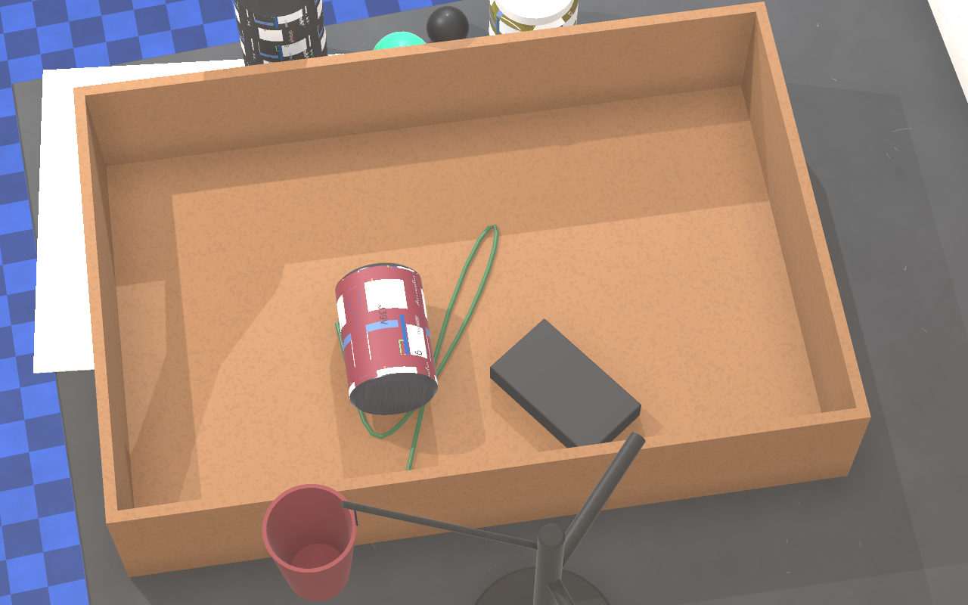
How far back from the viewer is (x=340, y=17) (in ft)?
9.927

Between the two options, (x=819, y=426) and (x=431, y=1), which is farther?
(x=431, y=1)

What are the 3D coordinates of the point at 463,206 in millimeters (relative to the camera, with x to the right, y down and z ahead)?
(-18, -85, 1897)

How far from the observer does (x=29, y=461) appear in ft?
8.902

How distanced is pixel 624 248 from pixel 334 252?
25.5cm

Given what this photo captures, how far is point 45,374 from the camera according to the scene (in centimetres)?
276.9

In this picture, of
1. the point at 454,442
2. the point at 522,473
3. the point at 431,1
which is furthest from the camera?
the point at 431,1

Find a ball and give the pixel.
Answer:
(447, 24)

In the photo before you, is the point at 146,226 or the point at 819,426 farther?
the point at 146,226

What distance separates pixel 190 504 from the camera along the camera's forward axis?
1.641m

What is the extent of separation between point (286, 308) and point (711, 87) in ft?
1.447

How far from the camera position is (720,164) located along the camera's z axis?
1.917 meters

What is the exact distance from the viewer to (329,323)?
1.843 metres

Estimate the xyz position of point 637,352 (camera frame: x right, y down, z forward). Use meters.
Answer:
(0.131, 0.043, 1.831)

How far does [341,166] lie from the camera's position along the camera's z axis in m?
1.915

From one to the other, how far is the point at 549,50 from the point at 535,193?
131 millimetres

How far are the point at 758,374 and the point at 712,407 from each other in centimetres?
5.1

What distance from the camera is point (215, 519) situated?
165.9cm
